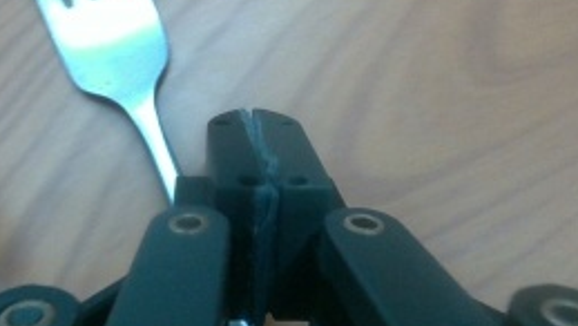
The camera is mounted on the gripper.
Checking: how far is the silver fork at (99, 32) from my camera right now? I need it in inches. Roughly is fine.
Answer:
4 in
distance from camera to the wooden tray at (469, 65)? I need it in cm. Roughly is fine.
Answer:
13 cm
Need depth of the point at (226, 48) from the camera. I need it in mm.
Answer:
116 mm
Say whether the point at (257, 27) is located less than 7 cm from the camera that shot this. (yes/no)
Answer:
no
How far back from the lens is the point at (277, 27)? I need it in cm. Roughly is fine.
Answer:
12 cm
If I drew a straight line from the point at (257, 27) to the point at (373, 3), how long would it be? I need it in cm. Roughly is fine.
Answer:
3 cm
